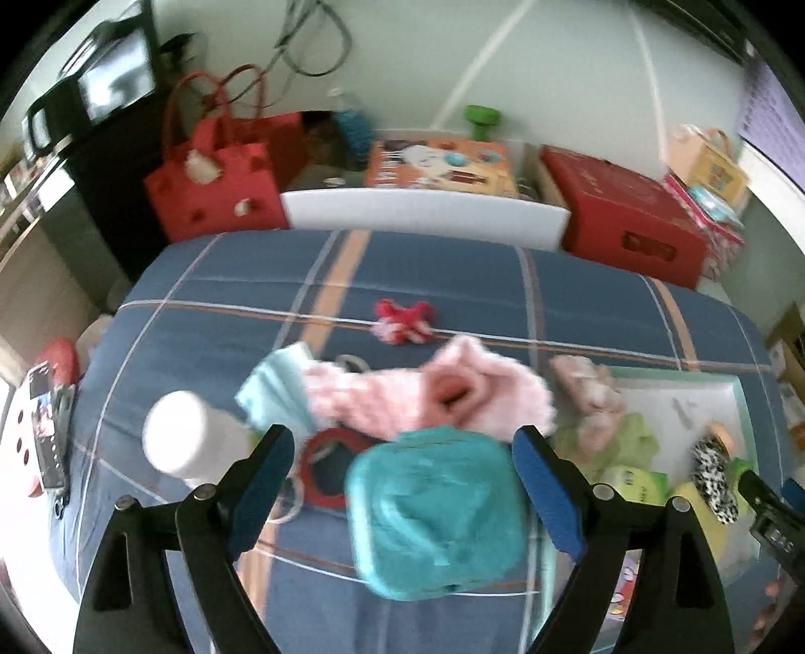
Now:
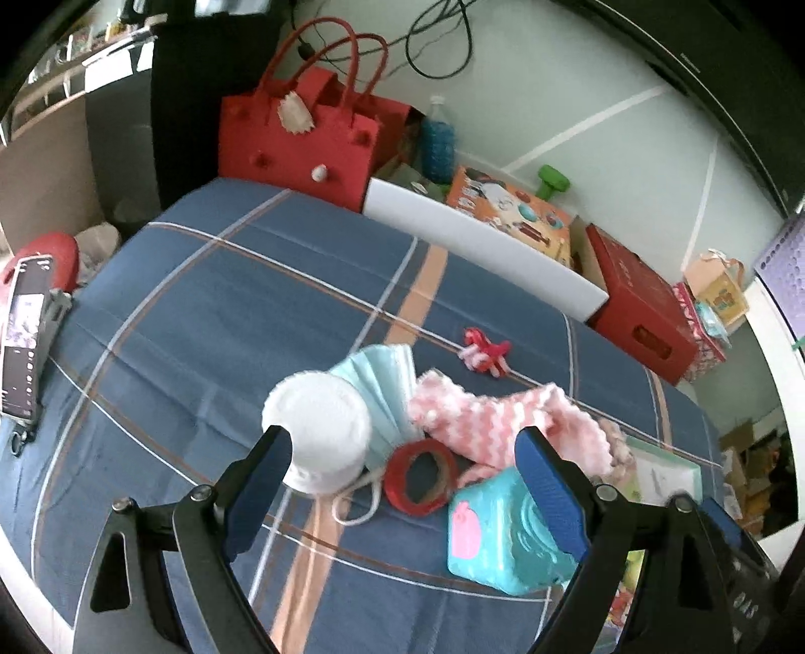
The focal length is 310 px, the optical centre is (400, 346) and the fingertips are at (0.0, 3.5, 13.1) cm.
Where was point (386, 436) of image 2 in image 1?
[295, 433]
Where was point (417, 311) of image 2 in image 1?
[332, 303]
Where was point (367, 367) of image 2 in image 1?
[269, 373]
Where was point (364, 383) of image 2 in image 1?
[269, 388]
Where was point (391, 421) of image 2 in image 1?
[300, 417]
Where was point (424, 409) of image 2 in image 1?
[323, 399]
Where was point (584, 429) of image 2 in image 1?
[518, 380]
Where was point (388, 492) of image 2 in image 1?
[308, 486]
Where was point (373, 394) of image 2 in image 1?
[277, 396]
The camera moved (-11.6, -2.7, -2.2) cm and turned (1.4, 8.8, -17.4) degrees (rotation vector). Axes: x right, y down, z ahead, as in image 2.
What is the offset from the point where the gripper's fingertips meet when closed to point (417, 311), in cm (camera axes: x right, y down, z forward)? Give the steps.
Match in image 1: (332, 303)
Lens distortion: small
Corrected for the turn = (332, 303) rotated by (-1.4, -8.8, 17.4) degrees = (297, 282)
Shift in x = 297 - 417 = -120 px
Pixels from centre = 297 - 400 = -103 px
Depth = (focal length * move right - pixels from centre * move ahead) / shift = (310 * (-11.6) - (-103) * (-2.2)) / (-120) = (-3596 - 226.6) / (-120) = -3822.6 / (-120) = 31.9 cm
Right of the camera = (x - centre x) * depth / focal length = (417 - 400) * 31.9 / 310 = 1.7 cm
Down from the camera = (y - centre y) * depth / focal length = (311 - 346) * 31.9 / 310 = -3.6 cm
Offset = (right, down, depth) - fingertips = (1.7, -3.6, 31.9) - (0.0, 3.5, 13.1) = (1.7, -7.1, 18.8) cm
Between the fingers? no
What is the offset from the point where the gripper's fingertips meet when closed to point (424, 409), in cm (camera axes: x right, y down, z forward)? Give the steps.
Match in image 1: (323, 399)
Lens distortion: small
Corrected for the turn = (323, 399) rotated by (-1.4, -8.8, 17.4) degrees = (256, 375)
Shift in x = 256 - 424 = -168 px
Pixels from centre = 256 - 400 = -144 px
Depth = (focal length * move right - pixels from centre * move ahead) / shift = (310 * (-11.6) - (-144) * (-2.2)) / (-168) = (-3596 - 316.8) / (-168) = -3912.8 / (-168) = 23.3 cm
Right of the camera = (x - centre x) * depth / focal length = (424 - 400) * 23.3 / 310 = 1.8 cm
Down from the camera = (y - centre y) * depth / focal length = (409 - 346) * 23.3 / 310 = 4.7 cm
Offset = (right, down, depth) - fingertips = (1.8, 4.7, 23.3) - (0.0, 3.5, 13.1) = (1.8, 1.2, 10.2) cm
Between the fingers? no
